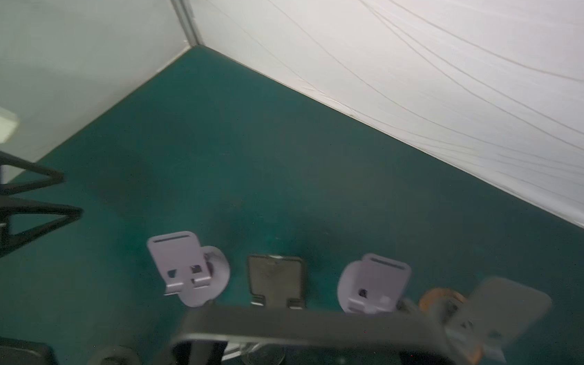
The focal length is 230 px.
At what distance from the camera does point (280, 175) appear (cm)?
roughly 47.4 cm
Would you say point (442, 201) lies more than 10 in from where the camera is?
yes
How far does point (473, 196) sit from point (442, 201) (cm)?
roughly 6.4 cm
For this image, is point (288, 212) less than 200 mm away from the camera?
no
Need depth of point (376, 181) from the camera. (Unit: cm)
roughly 45.5 cm
